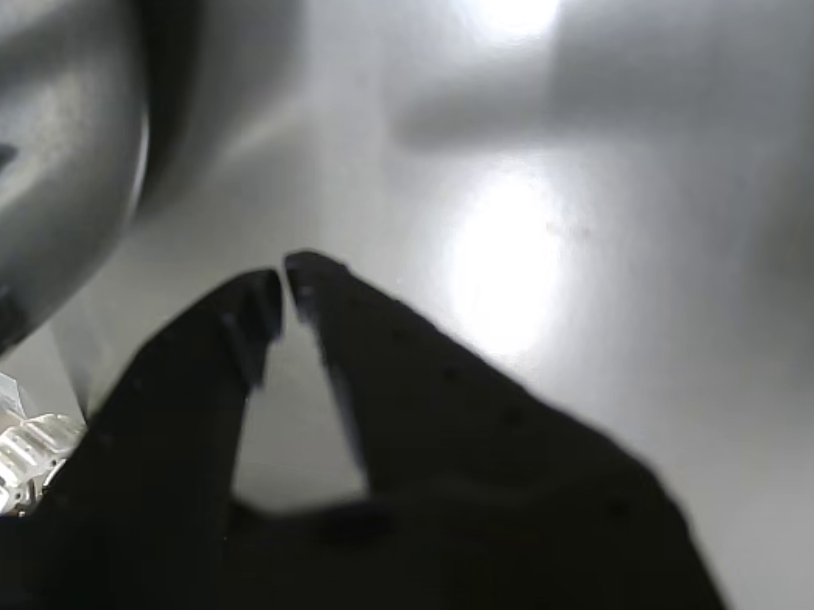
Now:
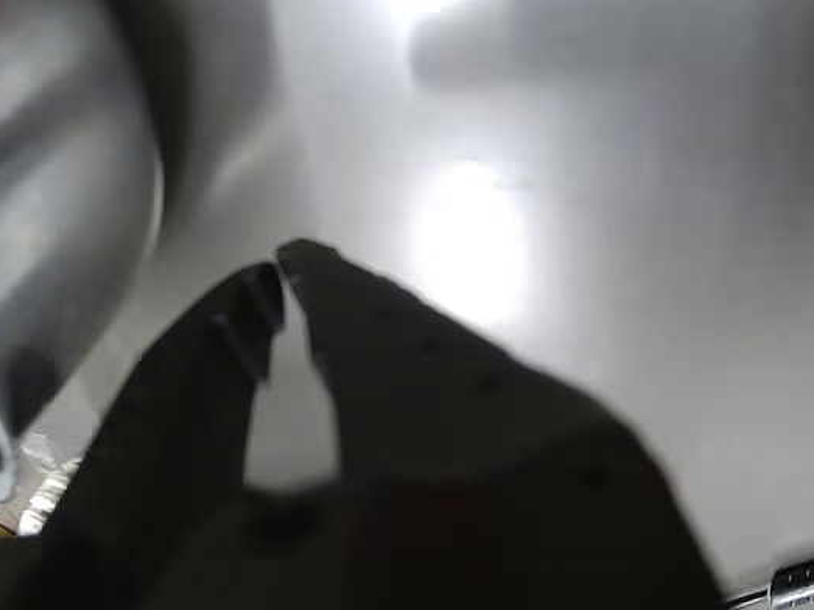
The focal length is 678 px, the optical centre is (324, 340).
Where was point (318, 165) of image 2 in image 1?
[334, 160]
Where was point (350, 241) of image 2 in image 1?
[362, 257]
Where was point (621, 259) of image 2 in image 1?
[675, 345]
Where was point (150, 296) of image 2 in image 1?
[132, 267]
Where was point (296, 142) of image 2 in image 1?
[313, 128]
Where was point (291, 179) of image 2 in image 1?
[301, 171]
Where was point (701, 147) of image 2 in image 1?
[802, 238]
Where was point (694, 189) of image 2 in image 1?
[782, 285]
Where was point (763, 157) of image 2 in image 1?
out of view
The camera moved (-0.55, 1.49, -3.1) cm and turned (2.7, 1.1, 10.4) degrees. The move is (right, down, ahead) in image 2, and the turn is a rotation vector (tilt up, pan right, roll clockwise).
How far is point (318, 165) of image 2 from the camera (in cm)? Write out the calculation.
In image 1: (334, 160)
Lens distortion: small
Without the rotation = (334, 160) rotated by (-2.7, -1.1, -10.4) degrees = (292, 196)
Shift in y = 196 - 165 = 31 px
Pixels from centre = 196 - 340 = -144 px
Depth = (focal length * move down - pixels from centre * move ahead) / shift = (678 * 1.49 - (-144) * (-3.1)) / 31 = (1010.22 - 446.4) / 31 = 563.82 / 31 = 18.2 cm
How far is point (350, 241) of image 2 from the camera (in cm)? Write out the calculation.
In image 1: (362, 257)
Lens distortion: small
Without the rotation = (362, 257) rotated by (-2.7, -1.1, -10.4) degrees = (336, 285)
Shift in y = 285 - 241 = 44 px
Pixels from centre = 285 - 340 = -55 px
Depth = (focal length * move down - pixels from centre * move ahead) / shift = (678 * 1.49 - (-55) * (-3.1)) / 44 = (1010.22 - 170.5) / 44 = 839.72 / 44 = 19.1 cm
